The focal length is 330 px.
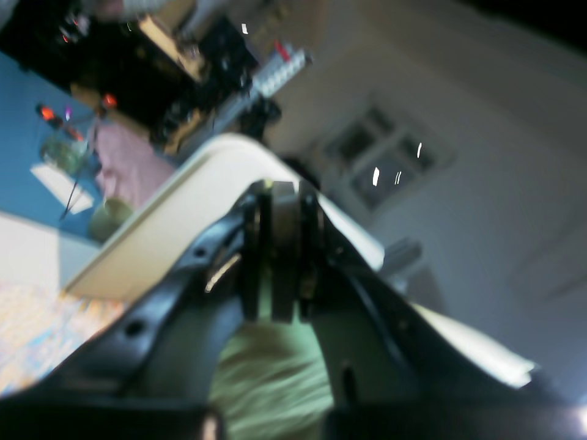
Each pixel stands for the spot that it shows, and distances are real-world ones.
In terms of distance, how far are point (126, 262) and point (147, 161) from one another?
624 mm

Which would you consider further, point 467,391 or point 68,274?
point 68,274

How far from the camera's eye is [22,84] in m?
0.871

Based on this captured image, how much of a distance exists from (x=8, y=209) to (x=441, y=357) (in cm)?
78.6

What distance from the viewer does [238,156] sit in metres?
0.528

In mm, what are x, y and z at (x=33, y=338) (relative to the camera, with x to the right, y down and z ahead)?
(-408, 186, 499)

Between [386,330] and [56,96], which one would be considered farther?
[56,96]

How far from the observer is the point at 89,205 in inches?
30.50

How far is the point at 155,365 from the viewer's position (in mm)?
56

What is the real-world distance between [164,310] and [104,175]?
979mm

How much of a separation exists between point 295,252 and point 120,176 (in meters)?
0.993

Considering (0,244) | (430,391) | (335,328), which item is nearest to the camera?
(430,391)

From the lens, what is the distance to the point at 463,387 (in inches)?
2.07

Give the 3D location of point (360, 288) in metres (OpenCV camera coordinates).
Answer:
(0.014, 0.015, 0.073)

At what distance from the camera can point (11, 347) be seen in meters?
0.467

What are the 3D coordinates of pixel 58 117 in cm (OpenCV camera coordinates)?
(-65.6, -28.7, 89.8)

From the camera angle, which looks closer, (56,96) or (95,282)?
(95,282)

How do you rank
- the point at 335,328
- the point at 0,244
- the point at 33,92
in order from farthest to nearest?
the point at 33,92 → the point at 0,244 → the point at 335,328

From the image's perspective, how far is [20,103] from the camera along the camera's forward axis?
817 mm

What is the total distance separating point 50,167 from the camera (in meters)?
0.758

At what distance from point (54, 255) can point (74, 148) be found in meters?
0.382

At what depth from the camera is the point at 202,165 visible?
0.524 meters

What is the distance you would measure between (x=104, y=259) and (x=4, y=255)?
0.523 feet
